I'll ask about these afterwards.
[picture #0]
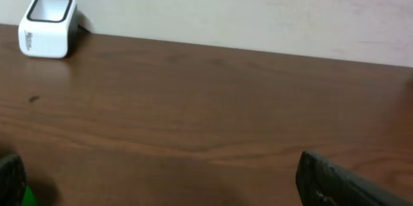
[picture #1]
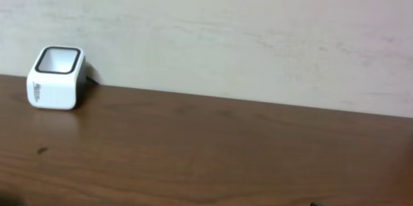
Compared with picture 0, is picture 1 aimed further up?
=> Yes
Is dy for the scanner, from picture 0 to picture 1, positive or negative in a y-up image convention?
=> Negative
